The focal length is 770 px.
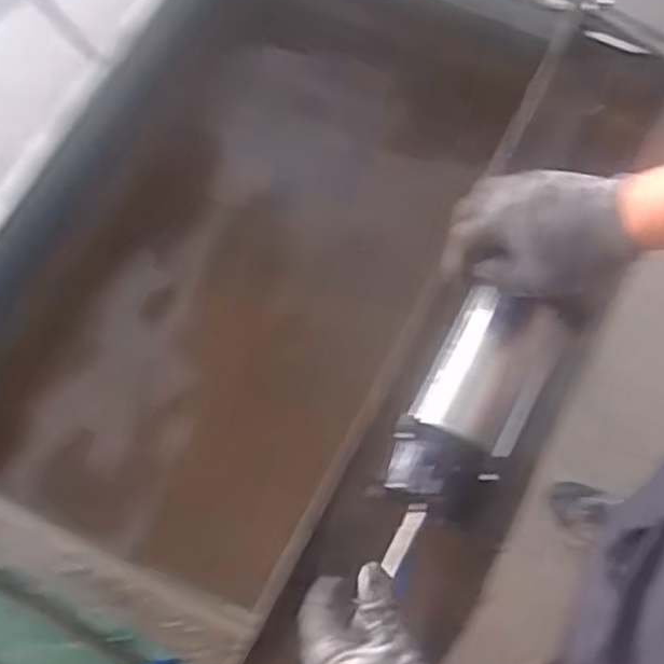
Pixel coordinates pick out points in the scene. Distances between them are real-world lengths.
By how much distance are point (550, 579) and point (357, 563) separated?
76.0 cm

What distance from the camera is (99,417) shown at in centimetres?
84.9

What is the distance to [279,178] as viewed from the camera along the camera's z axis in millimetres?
968

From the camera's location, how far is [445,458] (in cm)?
57.9

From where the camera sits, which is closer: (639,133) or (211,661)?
(211,661)

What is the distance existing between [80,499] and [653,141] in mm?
739

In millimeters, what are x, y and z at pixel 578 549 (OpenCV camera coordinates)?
(448, 395, 1330)

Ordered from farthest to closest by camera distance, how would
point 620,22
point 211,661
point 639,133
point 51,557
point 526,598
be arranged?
point 526,598
point 639,133
point 620,22
point 51,557
point 211,661

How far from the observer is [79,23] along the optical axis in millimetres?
1789

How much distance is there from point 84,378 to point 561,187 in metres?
0.55

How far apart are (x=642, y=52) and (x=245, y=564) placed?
66.9 centimetres

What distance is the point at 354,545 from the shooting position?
0.65 meters

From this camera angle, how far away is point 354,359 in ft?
2.85

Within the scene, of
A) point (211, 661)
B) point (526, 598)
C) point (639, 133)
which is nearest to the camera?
point (211, 661)

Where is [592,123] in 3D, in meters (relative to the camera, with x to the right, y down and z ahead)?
(0.302, -0.239, 0.888)

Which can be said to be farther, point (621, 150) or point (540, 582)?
point (540, 582)

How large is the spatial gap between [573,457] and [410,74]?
2.461 ft

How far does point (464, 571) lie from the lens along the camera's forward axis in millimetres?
716

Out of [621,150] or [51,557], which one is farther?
[621,150]

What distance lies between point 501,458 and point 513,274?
0.14 meters

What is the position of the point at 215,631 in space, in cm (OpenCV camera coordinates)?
(-9.6, 25.2, 64.5)

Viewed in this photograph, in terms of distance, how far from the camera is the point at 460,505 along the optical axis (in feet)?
1.91

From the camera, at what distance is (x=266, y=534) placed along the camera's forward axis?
817 mm
